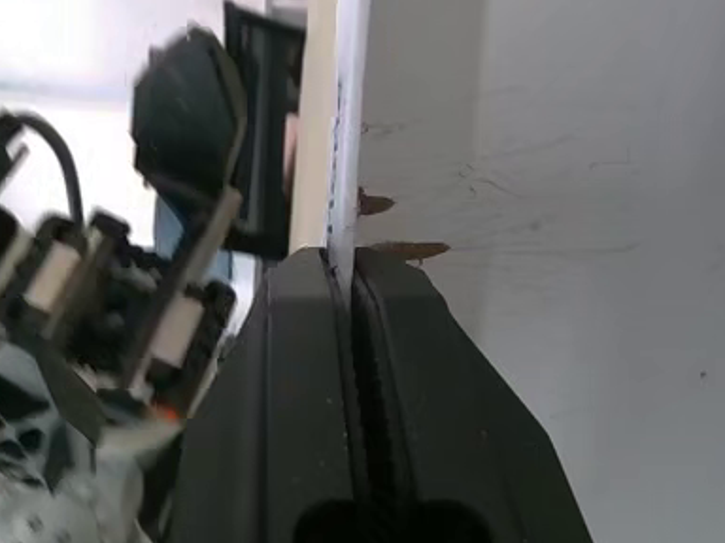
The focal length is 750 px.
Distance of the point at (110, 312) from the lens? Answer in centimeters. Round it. I'd say 22 centimeters.
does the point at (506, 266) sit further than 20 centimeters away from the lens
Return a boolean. False
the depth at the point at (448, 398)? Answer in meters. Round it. Estimated at 0.07 meters.
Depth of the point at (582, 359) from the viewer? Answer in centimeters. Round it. 14 centimeters, roughly.
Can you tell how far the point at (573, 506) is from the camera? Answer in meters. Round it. It's roughly 0.07 meters from the lens.
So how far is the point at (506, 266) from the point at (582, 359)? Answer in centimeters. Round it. That's roughly 2 centimeters.
